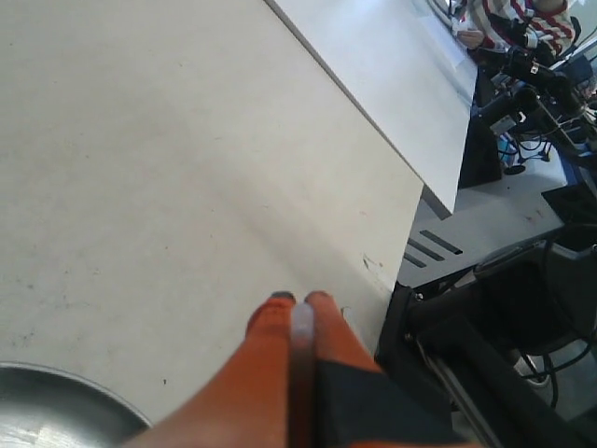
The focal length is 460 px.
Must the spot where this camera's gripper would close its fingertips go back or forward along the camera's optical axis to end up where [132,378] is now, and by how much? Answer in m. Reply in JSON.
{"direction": "forward", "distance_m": 0.192}

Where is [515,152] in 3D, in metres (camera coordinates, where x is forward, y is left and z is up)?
(1.574, -0.744, 0.172)

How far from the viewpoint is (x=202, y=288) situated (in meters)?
0.387

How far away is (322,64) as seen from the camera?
81.4 centimetres

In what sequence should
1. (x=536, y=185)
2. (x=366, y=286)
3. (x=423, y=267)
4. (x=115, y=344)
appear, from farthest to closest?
1. (x=423, y=267)
2. (x=536, y=185)
3. (x=366, y=286)
4. (x=115, y=344)

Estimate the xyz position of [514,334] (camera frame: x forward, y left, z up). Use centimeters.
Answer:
(45.3, -21.3, -12.8)

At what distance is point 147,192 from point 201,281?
0.091 m

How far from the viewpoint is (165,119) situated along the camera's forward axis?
466 millimetres

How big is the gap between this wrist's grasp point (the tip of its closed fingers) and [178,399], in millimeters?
246

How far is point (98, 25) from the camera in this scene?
473 mm

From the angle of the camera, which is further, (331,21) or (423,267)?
(423,267)

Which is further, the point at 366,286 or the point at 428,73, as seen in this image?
the point at 428,73

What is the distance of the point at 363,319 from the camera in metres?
0.516

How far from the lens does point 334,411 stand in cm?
6.8

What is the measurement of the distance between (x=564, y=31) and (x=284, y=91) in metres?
1.345

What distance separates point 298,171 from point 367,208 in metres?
0.134

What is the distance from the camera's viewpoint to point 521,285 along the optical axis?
1.461ft

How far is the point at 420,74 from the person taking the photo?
121.8 centimetres

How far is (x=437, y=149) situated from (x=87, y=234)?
818mm

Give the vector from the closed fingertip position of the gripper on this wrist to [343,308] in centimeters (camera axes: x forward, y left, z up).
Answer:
(38.2, -5.0, -8.3)

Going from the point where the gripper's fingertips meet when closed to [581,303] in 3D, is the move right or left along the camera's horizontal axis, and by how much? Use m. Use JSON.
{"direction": "right", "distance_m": 0.257}

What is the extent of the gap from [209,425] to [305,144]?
57.8cm

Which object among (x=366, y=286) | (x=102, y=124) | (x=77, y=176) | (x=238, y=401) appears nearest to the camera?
(x=238, y=401)

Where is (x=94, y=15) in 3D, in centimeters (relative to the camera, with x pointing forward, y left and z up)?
(47.9, 20.8, 19.4)

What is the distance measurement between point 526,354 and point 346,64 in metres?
0.609

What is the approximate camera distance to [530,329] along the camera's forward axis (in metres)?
0.443

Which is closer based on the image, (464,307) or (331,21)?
(464,307)
